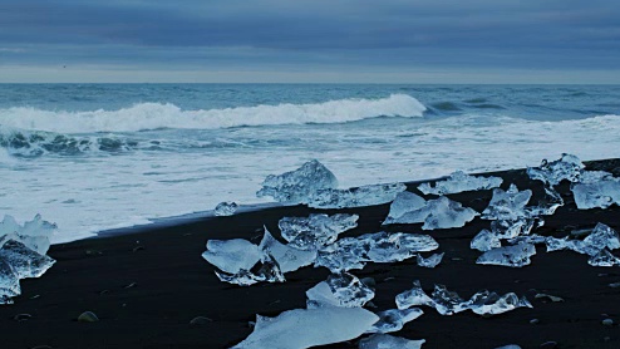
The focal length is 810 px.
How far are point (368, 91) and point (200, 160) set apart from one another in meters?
40.3

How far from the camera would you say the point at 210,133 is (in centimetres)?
1976

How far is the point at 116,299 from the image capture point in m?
3.88

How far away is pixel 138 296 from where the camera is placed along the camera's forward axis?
3921mm

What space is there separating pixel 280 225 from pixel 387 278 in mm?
1258

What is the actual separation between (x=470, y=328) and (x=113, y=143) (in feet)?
42.8

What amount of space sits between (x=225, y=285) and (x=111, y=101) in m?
31.2

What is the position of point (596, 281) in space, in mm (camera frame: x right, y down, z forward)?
(1357, 508, 3872)

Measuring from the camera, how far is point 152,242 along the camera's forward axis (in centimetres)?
563

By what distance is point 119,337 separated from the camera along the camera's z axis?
10.4 feet

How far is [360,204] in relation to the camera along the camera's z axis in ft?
23.1

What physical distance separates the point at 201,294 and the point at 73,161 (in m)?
9.39

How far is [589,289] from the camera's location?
12.2 feet

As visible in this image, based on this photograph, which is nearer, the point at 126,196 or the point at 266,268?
the point at 266,268

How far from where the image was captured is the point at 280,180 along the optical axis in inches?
314

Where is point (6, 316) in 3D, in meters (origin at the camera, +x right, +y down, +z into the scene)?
(-1.35, 0.64, 3.62)

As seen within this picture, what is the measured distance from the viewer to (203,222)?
658cm

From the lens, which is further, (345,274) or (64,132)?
(64,132)

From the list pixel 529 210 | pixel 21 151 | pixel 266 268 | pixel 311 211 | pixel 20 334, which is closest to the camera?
pixel 20 334

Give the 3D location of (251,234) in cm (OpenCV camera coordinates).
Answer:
(-43, 44, 595)

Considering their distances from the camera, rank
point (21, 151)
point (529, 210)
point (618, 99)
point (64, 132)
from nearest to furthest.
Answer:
1. point (529, 210)
2. point (21, 151)
3. point (64, 132)
4. point (618, 99)

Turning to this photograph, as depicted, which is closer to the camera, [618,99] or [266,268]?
[266,268]

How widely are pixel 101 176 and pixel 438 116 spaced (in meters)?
21.8
